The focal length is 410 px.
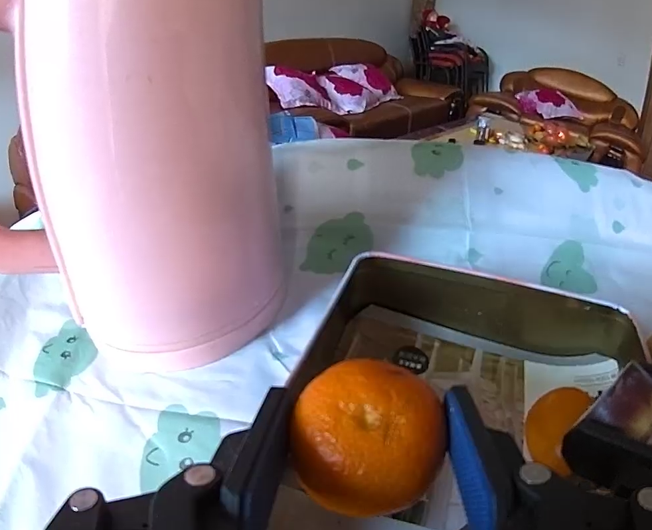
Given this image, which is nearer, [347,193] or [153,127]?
[153,127]

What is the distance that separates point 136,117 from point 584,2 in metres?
4.421

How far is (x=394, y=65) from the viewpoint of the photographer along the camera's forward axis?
11.092 ft

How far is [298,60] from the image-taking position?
100.77 inches

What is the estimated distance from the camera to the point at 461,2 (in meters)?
3.487

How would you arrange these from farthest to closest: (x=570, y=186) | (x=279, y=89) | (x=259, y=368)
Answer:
(x=279, y=89) > (x=570, y=186) > (x=259, y=368)

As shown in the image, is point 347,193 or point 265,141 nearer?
point 265,141

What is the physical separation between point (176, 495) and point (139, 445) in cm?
11.4

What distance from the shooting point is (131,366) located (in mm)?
200

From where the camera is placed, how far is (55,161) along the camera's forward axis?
149 millimetres

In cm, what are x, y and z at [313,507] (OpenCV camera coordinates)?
(-0.7, 9.1, 13.4)

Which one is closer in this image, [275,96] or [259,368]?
[259,368]

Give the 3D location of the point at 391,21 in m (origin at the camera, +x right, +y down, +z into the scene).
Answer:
(0.591, -2.472, 3.531)

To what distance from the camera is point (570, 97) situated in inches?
115.07

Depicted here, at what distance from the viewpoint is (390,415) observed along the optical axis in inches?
3.80

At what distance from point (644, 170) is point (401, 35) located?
112.61 inches

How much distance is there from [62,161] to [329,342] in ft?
0.485

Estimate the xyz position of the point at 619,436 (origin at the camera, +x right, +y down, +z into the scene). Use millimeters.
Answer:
(81, 47, 83)

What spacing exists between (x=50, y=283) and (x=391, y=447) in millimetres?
276

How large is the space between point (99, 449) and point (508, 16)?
14.832ft

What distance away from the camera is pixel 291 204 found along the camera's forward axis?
0.309 meters

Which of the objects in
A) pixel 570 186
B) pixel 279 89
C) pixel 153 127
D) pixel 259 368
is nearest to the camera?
pixel 153 127

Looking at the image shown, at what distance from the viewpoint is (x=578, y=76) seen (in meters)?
2.914
